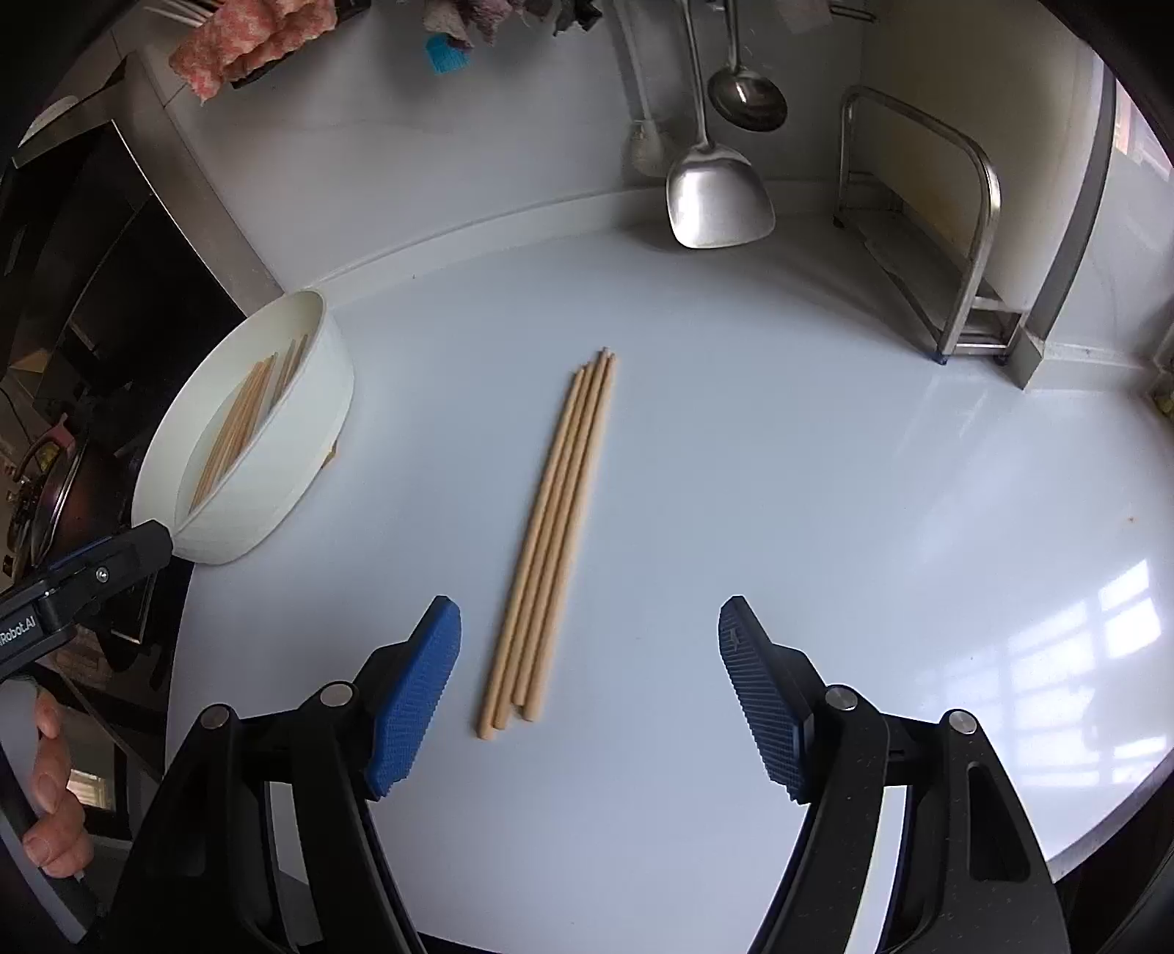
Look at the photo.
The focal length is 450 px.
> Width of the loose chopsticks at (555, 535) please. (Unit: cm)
3.0
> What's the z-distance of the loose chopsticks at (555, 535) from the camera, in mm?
244
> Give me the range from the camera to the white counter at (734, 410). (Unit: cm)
26.5
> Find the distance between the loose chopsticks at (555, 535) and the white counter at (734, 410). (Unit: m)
0.133
